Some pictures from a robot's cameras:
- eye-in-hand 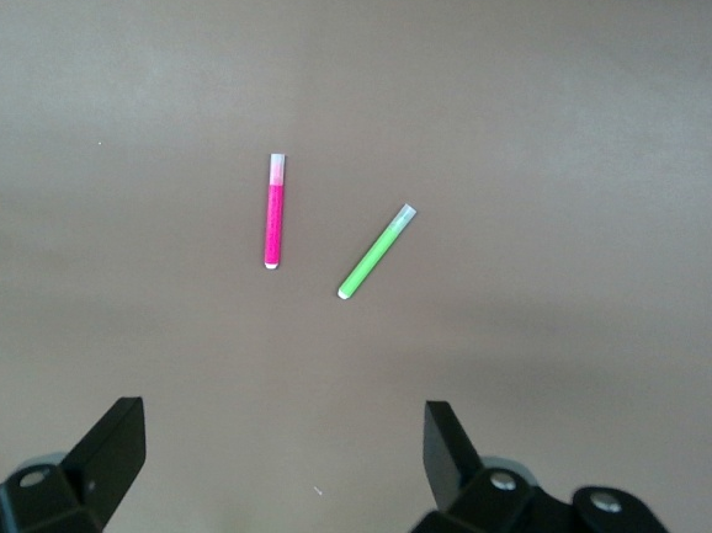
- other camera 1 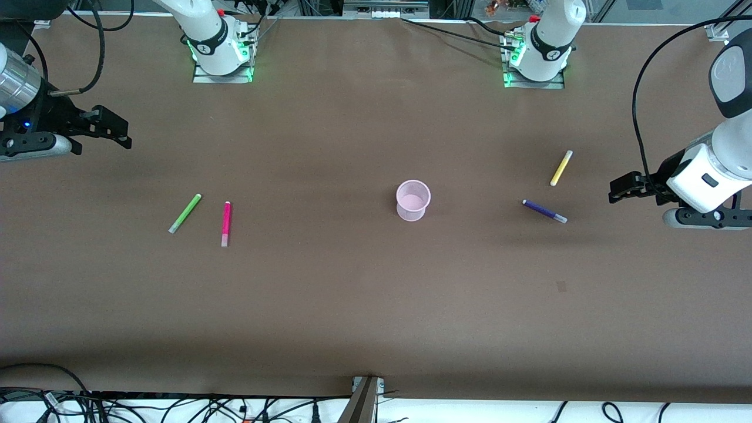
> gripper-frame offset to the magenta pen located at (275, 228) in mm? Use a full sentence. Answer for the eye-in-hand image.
Using the gripper's own axes, the move from the fingertips to the magenta pen located at (275, 228) is 38 mm to the left, 27 mm up and 397 mm forward.
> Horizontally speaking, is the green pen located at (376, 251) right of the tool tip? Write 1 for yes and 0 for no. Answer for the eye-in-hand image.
1
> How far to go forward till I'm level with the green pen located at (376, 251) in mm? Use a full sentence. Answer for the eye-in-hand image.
The approach depth from the fingertips to the green pen located at (376, 251) is about 389 mm.
